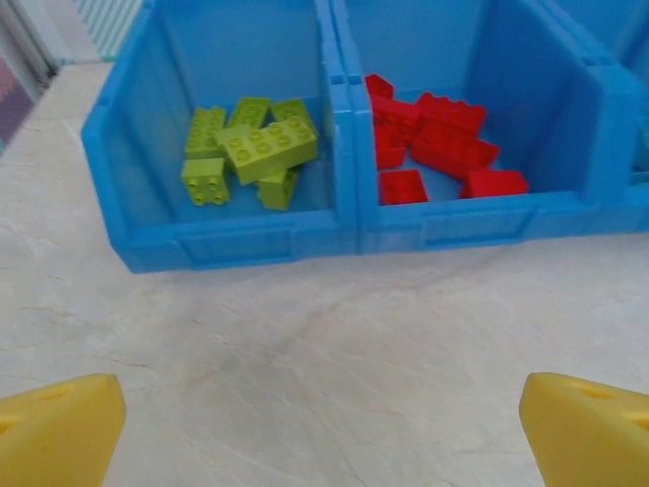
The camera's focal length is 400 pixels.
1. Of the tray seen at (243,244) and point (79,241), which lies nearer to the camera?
The tray seen at (243,244)
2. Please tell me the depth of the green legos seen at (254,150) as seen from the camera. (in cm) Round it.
About 29 cm
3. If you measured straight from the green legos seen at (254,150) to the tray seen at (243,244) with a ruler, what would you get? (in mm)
About 78 mm
